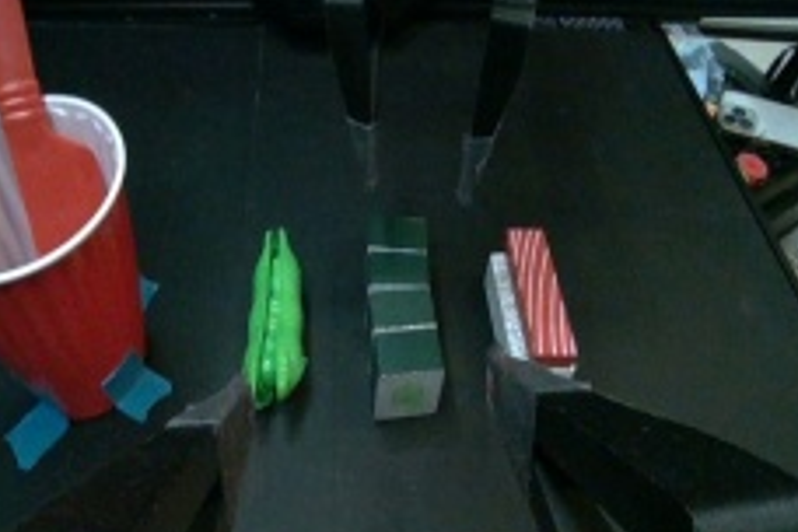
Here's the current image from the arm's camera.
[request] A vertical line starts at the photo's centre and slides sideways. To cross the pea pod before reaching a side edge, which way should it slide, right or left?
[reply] Left.
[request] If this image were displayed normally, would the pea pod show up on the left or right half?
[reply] Left.
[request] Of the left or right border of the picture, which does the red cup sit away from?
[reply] Right.
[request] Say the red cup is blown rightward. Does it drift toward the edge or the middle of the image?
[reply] The middle.
